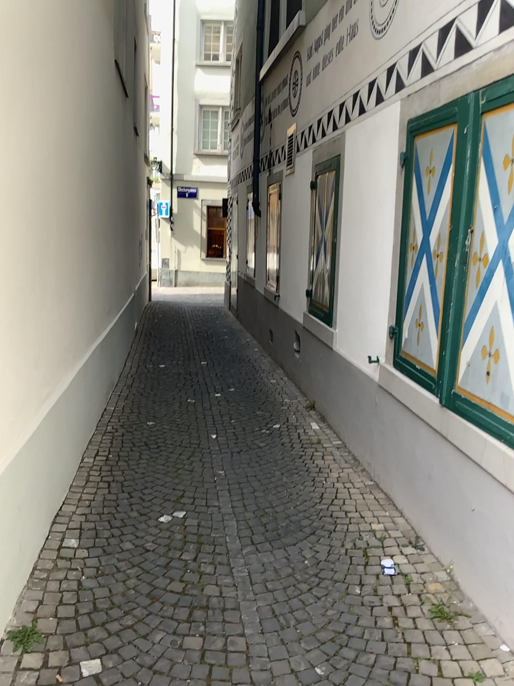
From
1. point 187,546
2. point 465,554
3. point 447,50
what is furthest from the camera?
point 187,546

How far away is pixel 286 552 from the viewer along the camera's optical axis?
124 inches

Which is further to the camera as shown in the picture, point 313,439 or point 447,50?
point 313,439

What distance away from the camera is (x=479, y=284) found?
2633mm

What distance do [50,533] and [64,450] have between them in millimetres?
581

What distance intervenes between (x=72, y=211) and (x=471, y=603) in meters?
3.18

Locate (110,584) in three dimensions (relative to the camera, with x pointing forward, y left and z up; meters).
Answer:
(2.76, 0.71, -1.20)

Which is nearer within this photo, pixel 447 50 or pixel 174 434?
pixel 447 50

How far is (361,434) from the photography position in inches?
171

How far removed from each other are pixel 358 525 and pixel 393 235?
1.80 metres

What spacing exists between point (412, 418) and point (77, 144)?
2811 millimetres

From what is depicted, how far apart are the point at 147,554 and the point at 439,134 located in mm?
2712

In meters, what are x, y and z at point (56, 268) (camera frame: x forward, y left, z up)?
(3.32, 1.16, 0.39)

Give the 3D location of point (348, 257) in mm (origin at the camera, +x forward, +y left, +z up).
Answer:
(4656, -753, 639)

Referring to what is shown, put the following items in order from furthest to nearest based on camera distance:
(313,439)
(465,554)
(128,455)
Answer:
(313,439) > (128,455) > (465,554)

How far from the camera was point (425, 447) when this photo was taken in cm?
315

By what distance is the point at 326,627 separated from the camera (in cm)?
254

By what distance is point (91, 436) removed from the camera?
4652 millimetres

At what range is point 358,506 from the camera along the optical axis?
3.67 meters

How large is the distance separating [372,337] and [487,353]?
1536 mm

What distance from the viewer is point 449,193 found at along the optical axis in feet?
9.37

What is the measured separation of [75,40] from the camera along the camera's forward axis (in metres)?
3.67

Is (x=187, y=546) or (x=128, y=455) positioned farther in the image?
(x=128, y=455)
